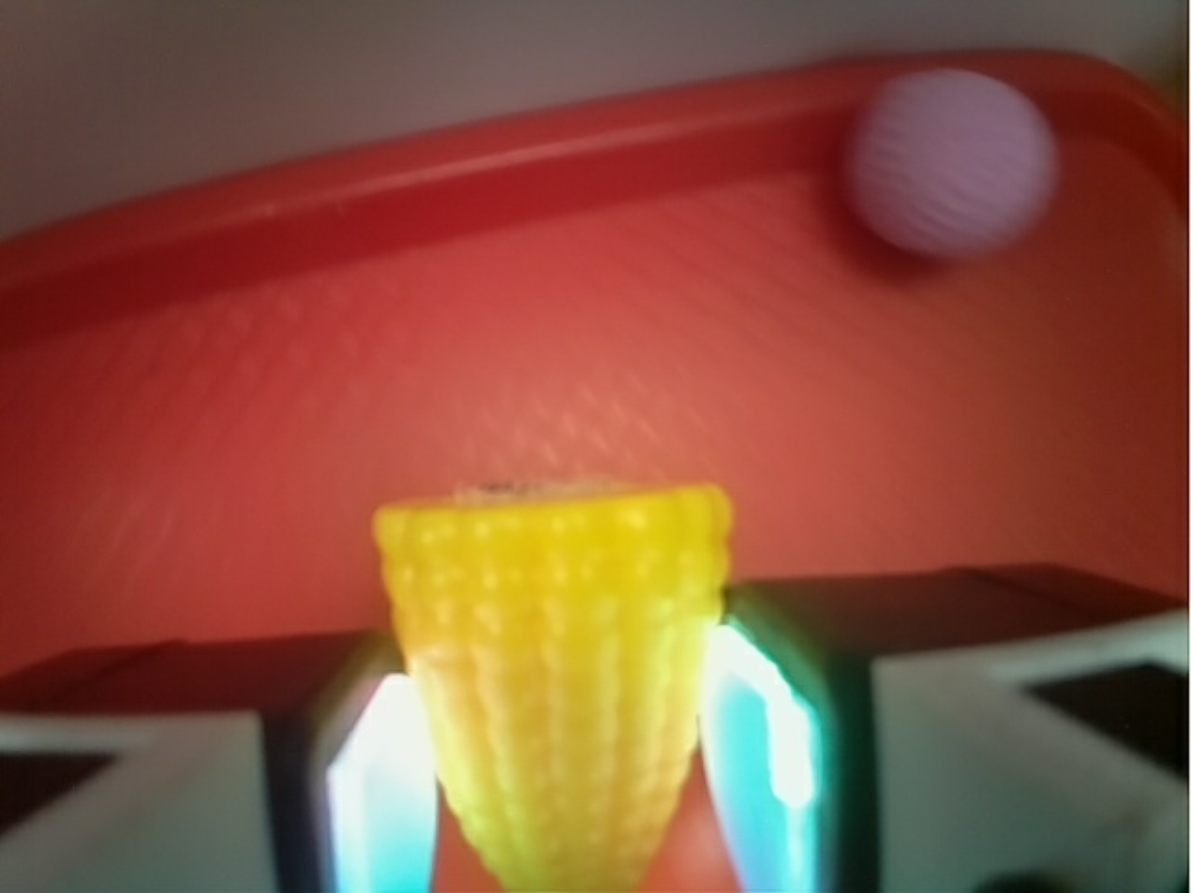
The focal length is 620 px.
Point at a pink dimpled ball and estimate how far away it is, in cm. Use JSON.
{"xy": [948, 162], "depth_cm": 12.1}
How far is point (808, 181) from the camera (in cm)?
15.3
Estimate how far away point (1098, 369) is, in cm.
15.6
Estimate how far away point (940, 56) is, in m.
0.15
